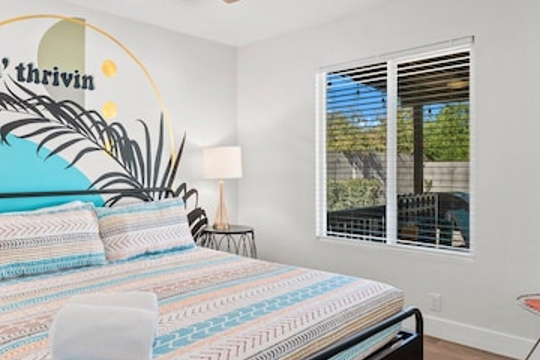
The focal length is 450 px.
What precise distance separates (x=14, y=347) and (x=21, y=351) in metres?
0.06

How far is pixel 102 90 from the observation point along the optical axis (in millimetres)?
3526

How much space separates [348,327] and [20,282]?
5.68 ft

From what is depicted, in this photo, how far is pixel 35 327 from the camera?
1.66m

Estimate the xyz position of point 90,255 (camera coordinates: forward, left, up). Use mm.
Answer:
(2696, 1146, -486)

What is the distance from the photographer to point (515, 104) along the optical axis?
10.8ft

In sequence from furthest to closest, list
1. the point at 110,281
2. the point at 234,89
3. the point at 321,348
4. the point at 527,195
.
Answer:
the point at 234,89 > the point at 527,195 > the point at 110,281 > the point at 321,348

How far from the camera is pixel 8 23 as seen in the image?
2.91 m

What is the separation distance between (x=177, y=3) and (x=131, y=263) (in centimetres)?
208

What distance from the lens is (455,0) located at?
11.4ft

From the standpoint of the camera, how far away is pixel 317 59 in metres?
4.23

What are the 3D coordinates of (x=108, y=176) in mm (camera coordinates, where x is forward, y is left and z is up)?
(3599, 1372, 31)

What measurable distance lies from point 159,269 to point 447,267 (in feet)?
7.06

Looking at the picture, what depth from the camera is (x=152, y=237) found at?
3130mm

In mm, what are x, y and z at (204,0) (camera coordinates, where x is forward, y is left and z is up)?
(3467, 527, 1417)

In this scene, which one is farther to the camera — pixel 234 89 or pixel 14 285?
pixel 234 89

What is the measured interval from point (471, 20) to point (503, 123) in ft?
2.51

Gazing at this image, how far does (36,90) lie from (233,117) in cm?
217

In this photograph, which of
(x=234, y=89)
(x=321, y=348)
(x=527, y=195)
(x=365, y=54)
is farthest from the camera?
(x=234, y=89)

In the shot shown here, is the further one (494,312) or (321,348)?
(494,312)

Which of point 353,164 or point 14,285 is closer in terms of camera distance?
point 14,285

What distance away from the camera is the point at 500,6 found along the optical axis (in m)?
3.32

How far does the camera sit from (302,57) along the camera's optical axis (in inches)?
171
